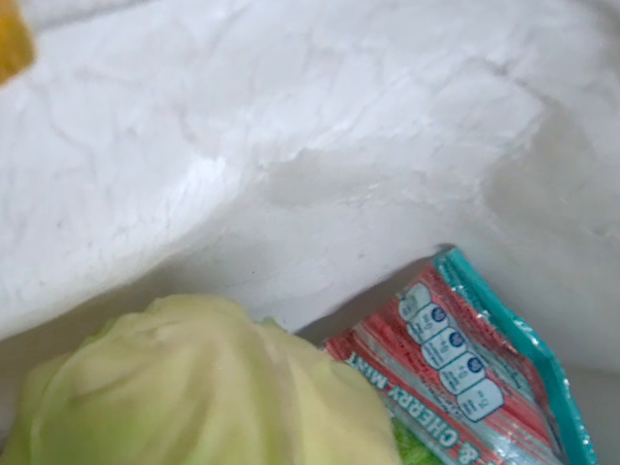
estimated 3D distance, the surface at (201, 201) to the grocery bag at (252, 160)	0.011 m
distance camera to the grocery bag at (252, 160)	0.101 m
which nearer the surface at (272, 442) vs the surface at (572, 290)	the surface at (272, 442)
more remote of the surface at (64, 97) and the surface at (201, 201)	the surface at (201, 201)
the surface at (37, 61) distance to camera	0.065 m
the surface at (151, 43) depth	0.073 m
camera-to-surface at (413, 405) distance	0.178 m
